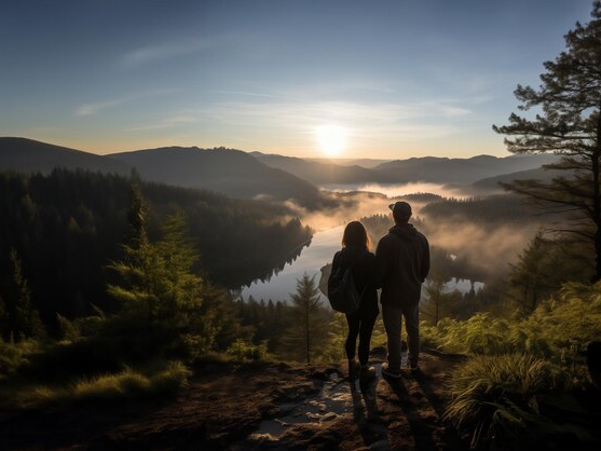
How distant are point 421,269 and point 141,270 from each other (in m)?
9.47

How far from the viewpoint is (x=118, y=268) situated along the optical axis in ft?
38.7

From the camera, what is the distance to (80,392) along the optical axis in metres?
5.82

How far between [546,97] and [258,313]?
2363 inches

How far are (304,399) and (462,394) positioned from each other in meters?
2.40

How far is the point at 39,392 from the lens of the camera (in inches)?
228

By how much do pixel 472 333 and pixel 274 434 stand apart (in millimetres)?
4539

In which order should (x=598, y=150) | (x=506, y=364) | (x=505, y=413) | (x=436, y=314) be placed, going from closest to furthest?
(x=505, y=413) → (x=506, y=364) → (x=598, y=150) → (x=436, y=314)

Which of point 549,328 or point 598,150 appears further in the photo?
point 598,150

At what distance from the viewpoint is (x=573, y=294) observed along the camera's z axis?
686 cm

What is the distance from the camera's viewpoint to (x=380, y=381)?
600 cm

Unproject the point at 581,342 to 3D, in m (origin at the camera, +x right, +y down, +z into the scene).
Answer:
(4.02, 1.68, 5.25)

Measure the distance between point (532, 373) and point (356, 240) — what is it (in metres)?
2.74

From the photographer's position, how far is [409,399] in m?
5.23

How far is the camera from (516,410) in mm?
3869

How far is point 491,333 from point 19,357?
9981mm

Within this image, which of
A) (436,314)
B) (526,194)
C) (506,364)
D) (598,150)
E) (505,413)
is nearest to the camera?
(505,413)

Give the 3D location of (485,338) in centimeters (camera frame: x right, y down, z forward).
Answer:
(357, 219, 708)

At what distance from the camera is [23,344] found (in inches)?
376

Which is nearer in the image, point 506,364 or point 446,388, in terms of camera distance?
point 506,364

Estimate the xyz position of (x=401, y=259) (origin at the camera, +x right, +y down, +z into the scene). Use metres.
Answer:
(1.56, 0.52, 5.62)

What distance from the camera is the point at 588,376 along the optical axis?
15.8ft

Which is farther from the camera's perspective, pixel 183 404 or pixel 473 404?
pixel 183 404
